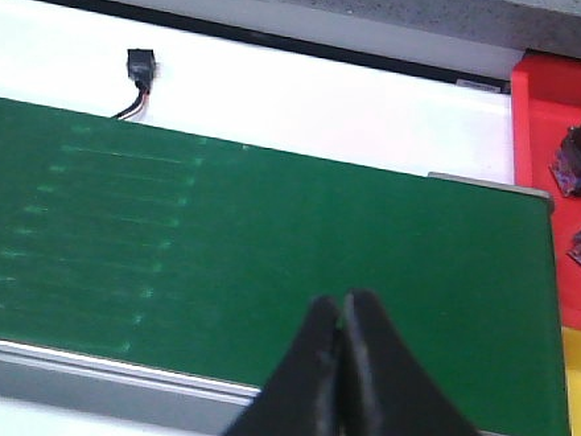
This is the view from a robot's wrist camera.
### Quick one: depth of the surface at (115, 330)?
around 32.3 centimetres

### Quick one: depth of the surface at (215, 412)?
around 33.3 centimetres

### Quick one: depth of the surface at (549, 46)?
around 48.4 centimetres

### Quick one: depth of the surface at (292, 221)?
around 36.6 centimetres

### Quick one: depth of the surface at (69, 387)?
around 34.0 centimetres

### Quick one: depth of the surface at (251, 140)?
around 49.2 centimetres

